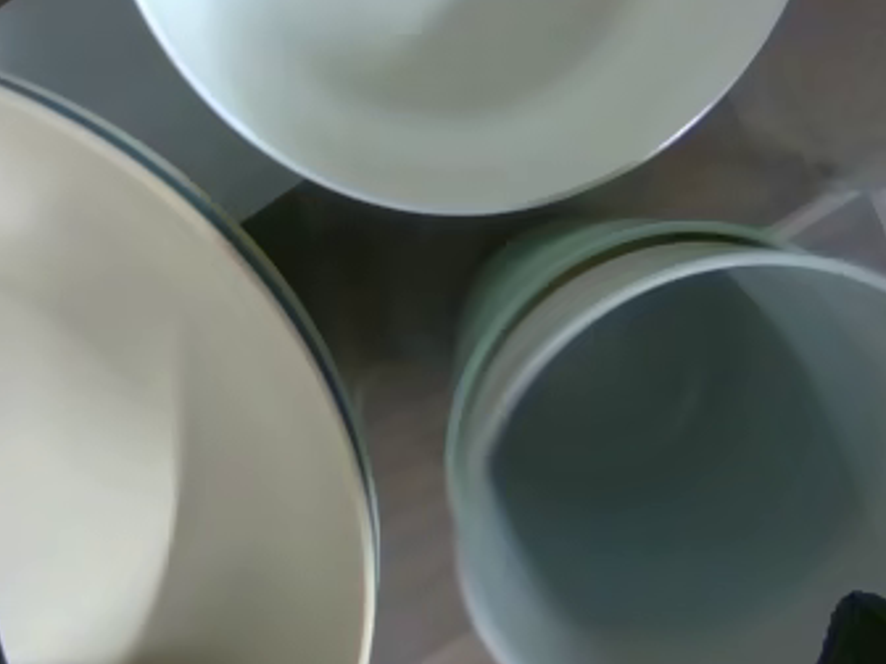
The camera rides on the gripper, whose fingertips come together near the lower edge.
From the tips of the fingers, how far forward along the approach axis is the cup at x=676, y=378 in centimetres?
Approx. 13.0cm.
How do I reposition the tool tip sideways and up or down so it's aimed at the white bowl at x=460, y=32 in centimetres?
Right: 0.8cm, up: 5.1cm.
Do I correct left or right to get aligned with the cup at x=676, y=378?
Right.
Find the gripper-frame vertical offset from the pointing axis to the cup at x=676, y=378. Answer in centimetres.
Down: 3.7cm.
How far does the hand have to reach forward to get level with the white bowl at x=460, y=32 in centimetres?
Approx. 12.6cm.
